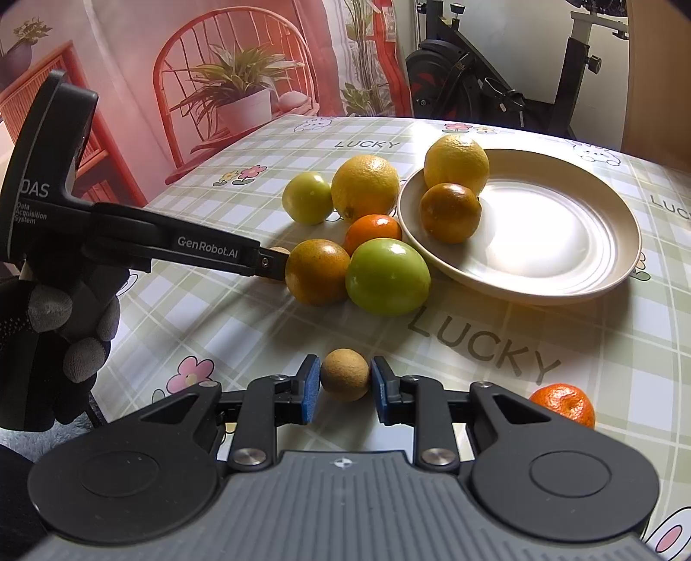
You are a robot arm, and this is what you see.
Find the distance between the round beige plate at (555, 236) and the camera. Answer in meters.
It's 0.206 meters away.

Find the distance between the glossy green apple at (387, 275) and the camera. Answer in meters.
It's 0.174 meters away.

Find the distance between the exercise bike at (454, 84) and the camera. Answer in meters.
It's 0.955 meters away.

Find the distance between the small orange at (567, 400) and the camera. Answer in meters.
It's 0.107 meters away.

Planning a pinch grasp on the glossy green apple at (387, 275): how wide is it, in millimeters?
48 millimeters, roughly.

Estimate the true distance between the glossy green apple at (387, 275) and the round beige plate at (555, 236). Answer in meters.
I'd say 0.145 meters.

